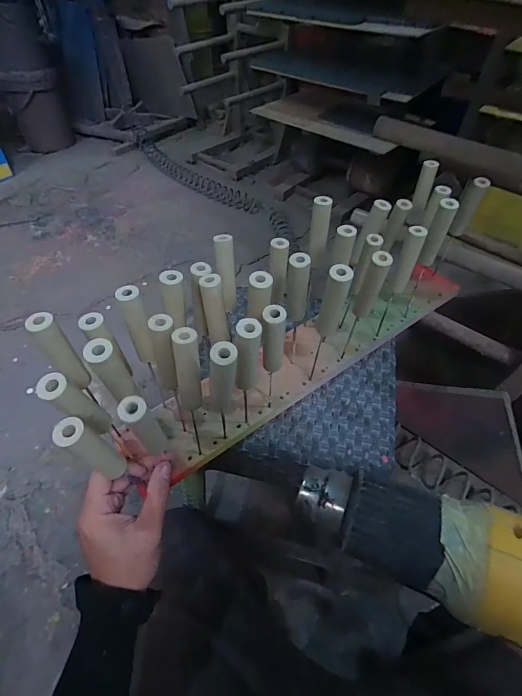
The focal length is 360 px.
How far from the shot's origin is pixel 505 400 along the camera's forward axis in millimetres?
684

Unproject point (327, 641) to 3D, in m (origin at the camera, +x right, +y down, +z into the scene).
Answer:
(0.127, 0.563, 0.686)

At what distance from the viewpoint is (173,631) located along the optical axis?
0.426 m

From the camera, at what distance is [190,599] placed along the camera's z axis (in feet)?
1.494

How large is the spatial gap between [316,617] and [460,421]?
0.521 metres

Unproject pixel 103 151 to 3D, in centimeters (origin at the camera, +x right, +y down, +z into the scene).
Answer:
(-97.4, -121.8, 221.1)

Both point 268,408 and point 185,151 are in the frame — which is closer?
point 268,408

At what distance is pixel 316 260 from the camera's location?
413 millimetres

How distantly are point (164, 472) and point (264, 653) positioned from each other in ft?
0.947

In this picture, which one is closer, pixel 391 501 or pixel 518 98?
pixel 391 501

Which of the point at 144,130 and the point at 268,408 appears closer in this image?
the point at 268,408

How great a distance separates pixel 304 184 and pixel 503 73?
86.2 centimetres

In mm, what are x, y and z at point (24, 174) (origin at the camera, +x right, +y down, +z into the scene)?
(-1376, -1012, 2081)

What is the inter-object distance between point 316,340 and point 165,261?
44.57 inches

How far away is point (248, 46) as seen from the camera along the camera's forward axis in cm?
175.7

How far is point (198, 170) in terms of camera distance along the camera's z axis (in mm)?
1844

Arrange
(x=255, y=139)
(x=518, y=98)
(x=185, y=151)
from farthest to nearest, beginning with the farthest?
(x=255, y=139)
(x=185, y=151)
(x=518, y=98)

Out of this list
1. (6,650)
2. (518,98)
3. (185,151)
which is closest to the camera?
(6,650)

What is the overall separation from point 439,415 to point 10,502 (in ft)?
3.464

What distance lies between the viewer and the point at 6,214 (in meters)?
1.739

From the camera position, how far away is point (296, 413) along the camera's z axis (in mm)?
449

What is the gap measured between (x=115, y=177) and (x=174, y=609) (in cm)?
207.6

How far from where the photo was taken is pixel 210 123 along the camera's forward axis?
2.487 m
